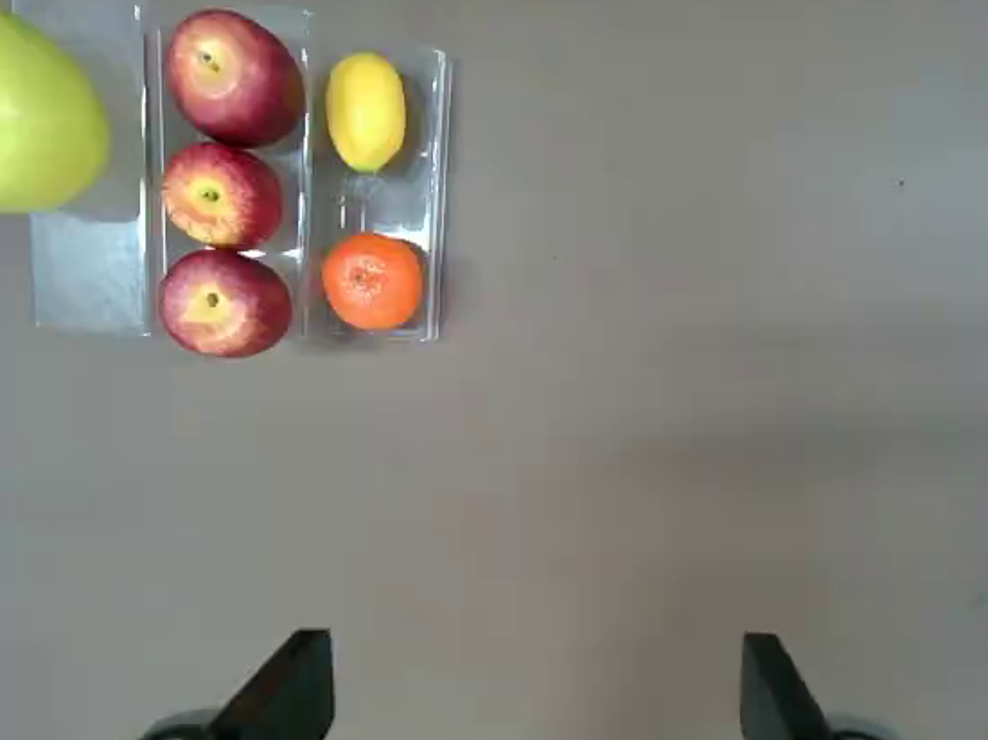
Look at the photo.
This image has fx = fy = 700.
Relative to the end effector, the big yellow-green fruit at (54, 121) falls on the left.
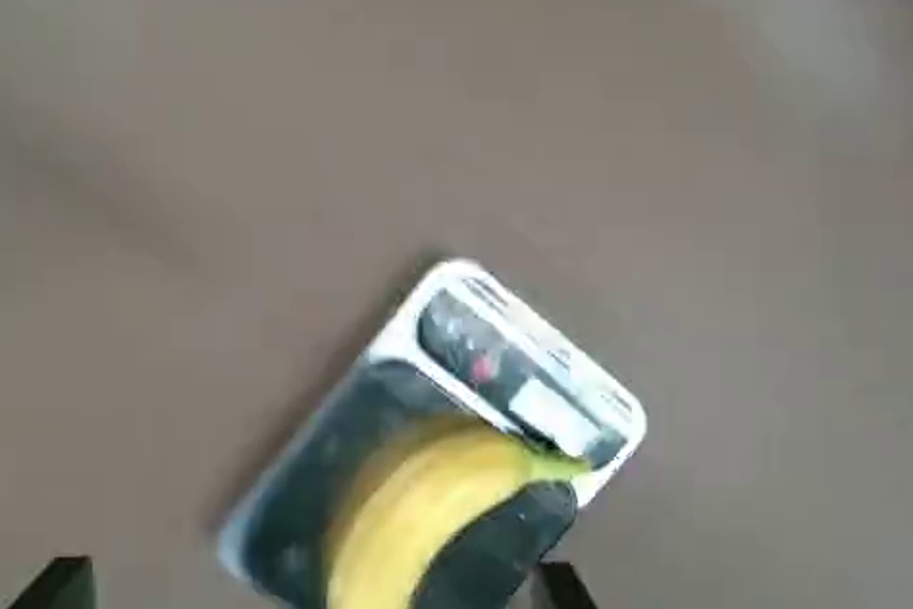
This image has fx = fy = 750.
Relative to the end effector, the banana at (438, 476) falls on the right.
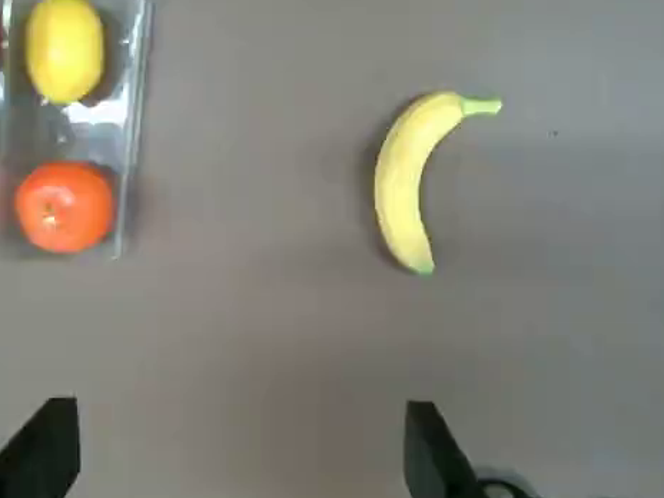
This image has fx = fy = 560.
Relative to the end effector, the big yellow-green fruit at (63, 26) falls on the left.
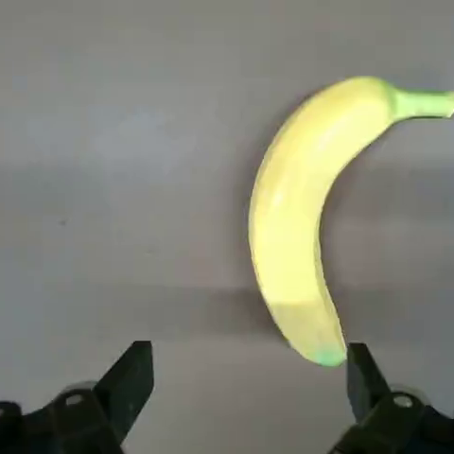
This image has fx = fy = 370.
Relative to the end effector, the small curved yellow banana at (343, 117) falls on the right.
